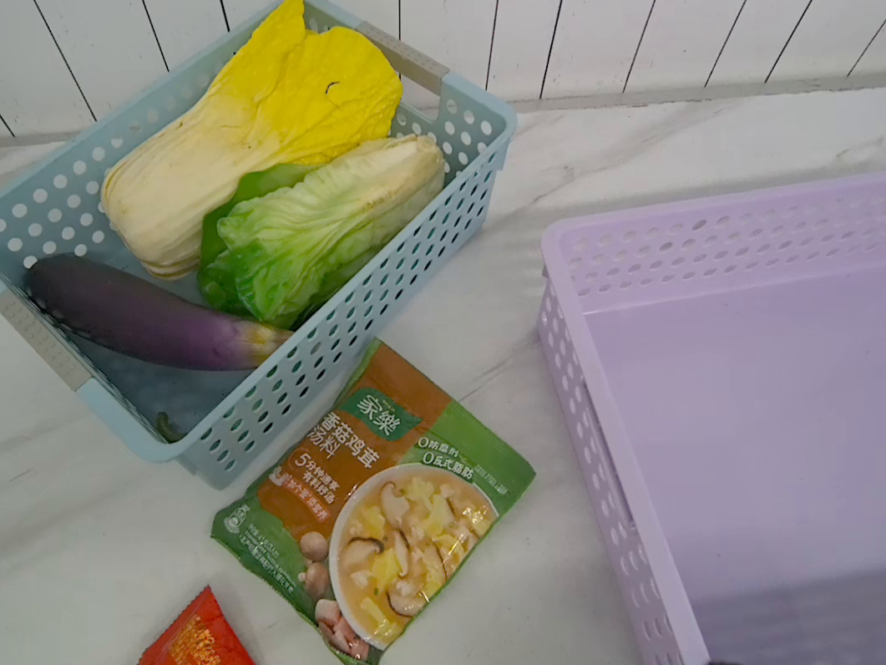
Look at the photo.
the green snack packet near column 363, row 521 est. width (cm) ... 14
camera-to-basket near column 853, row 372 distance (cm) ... 36
